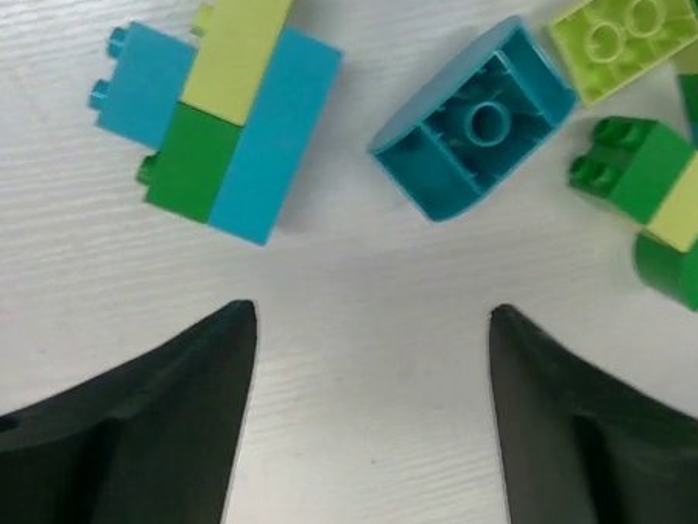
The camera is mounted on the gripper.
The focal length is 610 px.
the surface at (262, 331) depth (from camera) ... 22.8 cm.
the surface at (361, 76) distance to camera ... 20.5 cm.
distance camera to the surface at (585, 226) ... 22.9 cm.
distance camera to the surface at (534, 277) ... 23.3 cm.
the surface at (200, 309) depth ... 22.3 cm.
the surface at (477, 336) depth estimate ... 23.8 cm.
